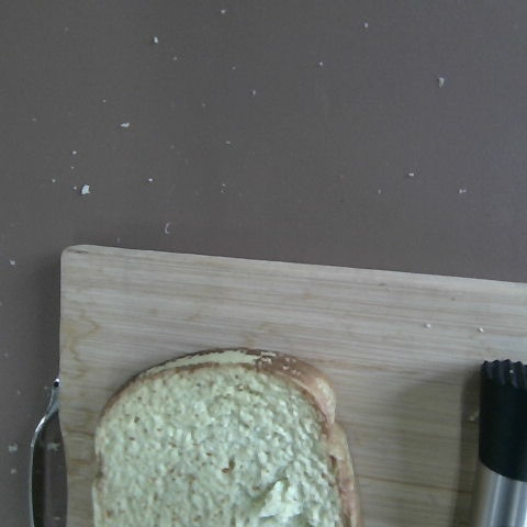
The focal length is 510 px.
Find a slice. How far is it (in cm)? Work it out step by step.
Location: (223, 445)
Edges: (93, 438), (345, 438)
Size in the image = 345 - 93 = 252 px
Actual size: about 10.7 cm
Depth = focal length * actual size / size in the image = 510 * 10.7 / 252 = 21.7 cm
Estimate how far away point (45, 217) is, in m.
0.243
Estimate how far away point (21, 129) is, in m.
0.242
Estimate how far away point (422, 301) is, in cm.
20.2
